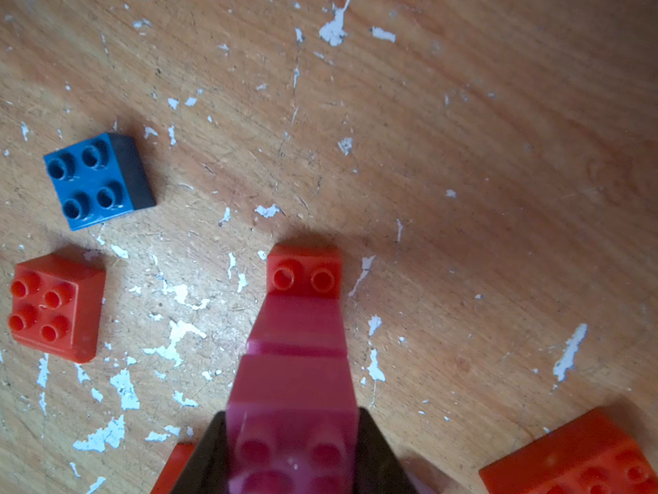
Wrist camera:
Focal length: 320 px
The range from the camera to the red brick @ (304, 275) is 13.2cm.
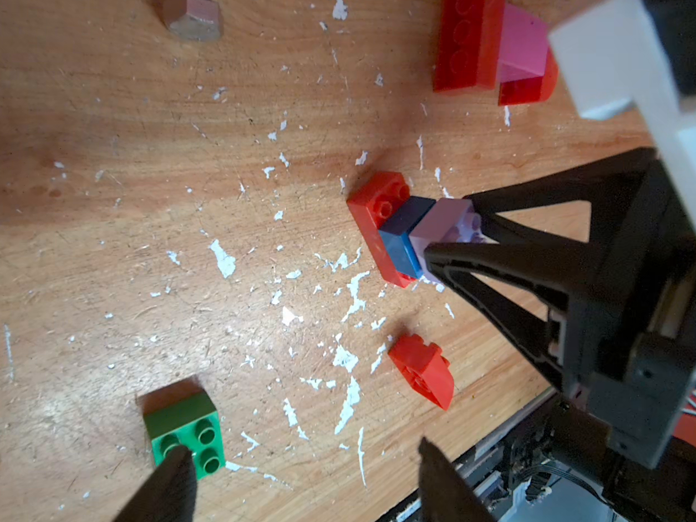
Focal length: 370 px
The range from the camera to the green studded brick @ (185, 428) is 16.7cm.
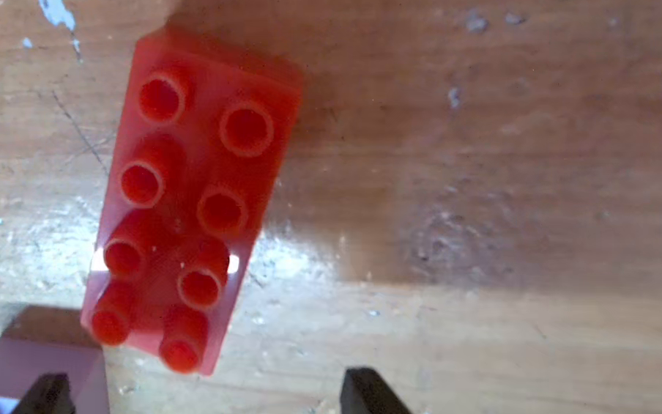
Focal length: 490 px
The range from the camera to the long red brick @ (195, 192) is 9.2cm.
